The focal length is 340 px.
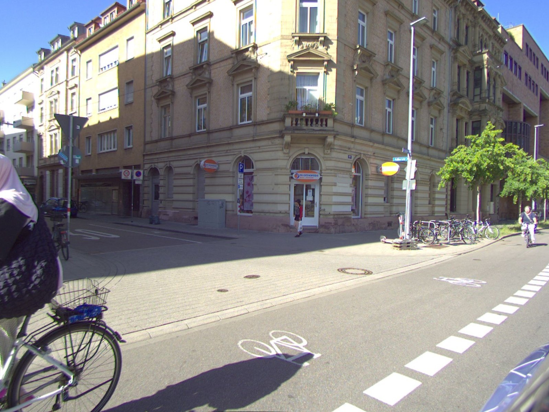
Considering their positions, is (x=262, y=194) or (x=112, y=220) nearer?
(x=262, y=194)

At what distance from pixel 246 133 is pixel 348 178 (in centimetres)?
557

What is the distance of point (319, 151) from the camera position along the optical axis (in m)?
16.3

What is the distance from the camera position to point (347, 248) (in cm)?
1169

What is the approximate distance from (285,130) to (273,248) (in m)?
5.99

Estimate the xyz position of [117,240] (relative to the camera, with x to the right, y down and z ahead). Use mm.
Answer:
(-5881, 1262, 12372)

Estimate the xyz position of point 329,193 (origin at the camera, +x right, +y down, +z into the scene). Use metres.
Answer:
(2.56, -0.56, 16.40)

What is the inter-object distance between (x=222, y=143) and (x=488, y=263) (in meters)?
13.3

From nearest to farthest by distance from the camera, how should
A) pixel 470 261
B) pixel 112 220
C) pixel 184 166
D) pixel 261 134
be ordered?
pixel 470 261
pixel 261 134
pixel 184 166
pixel 112 220

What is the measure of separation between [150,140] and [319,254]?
16771 millimetres

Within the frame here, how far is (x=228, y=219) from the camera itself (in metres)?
18.2

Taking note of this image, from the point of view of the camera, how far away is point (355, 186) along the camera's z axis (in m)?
18.9

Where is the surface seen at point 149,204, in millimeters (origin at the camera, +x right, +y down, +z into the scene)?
(-8758, -101, 23205)

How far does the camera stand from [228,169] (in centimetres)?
1829

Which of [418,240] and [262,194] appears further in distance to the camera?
[262,194]

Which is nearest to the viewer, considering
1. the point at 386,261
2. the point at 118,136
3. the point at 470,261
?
the point at 386,261

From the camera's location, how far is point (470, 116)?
2822 centimetres

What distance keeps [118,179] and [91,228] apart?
1012cm

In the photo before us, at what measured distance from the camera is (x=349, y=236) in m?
15.0

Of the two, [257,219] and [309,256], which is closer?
[309,256]

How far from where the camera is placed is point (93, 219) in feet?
75.2

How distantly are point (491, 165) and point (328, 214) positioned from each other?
11.5 metres

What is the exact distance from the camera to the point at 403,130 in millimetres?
20988
